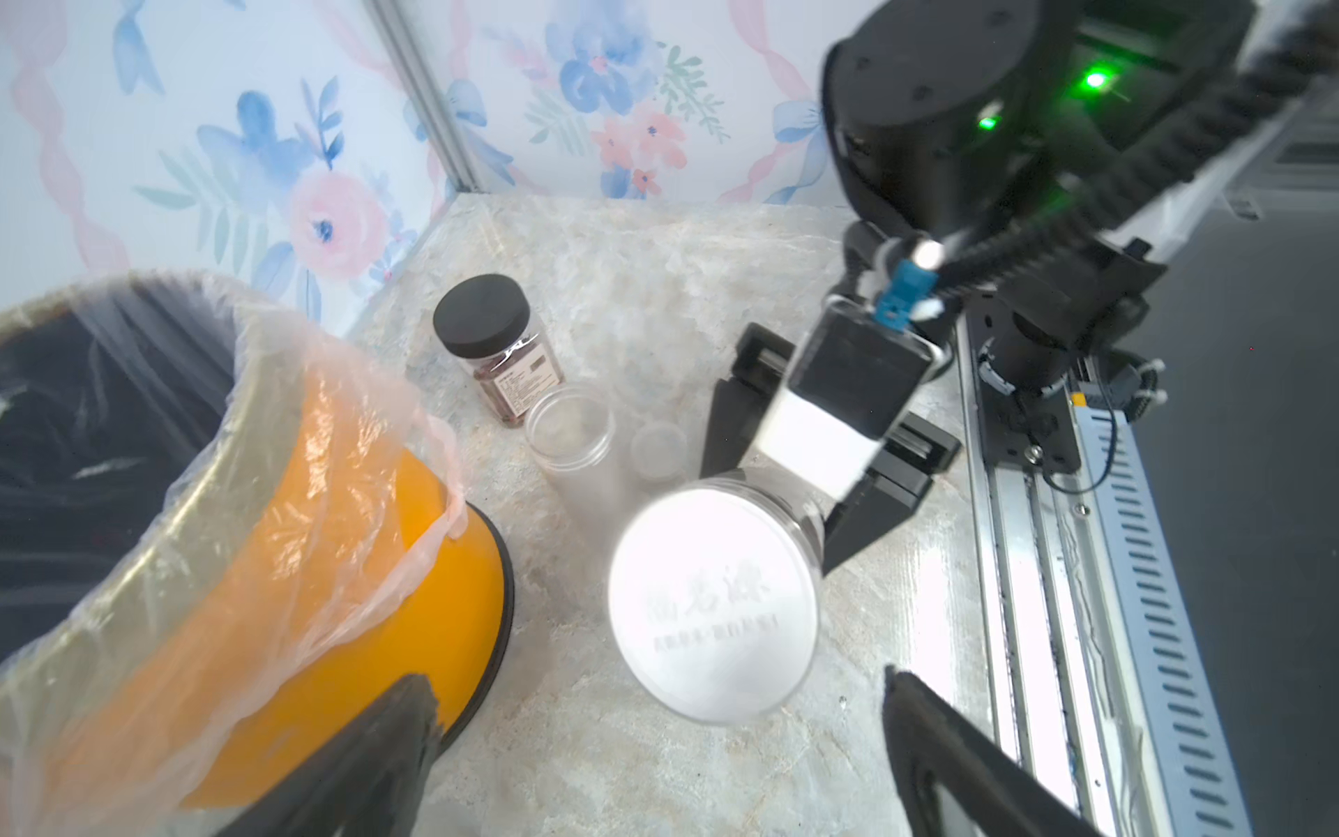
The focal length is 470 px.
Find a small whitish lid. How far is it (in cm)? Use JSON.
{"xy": [713, 591], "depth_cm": 13.4}
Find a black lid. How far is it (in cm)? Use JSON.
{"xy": [481, 315], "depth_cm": 41.8}
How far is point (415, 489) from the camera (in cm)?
27.6
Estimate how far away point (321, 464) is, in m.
0.209
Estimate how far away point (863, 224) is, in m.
0.172
